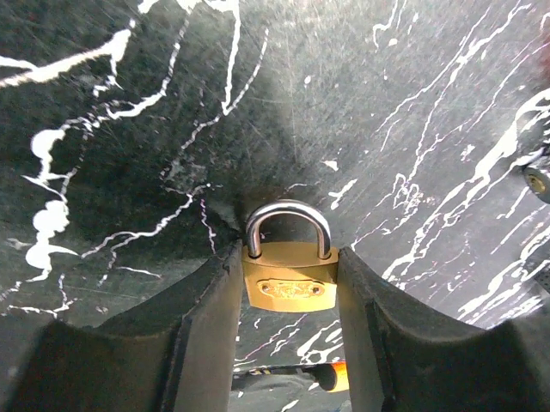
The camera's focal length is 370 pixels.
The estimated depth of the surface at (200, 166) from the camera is 0.120 meters.
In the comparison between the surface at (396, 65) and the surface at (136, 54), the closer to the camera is the surface at (136, 54).
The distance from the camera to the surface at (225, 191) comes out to 0.130 meters.
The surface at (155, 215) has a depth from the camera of 0.126 meters.
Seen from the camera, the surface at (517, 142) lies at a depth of 0.172 meters.
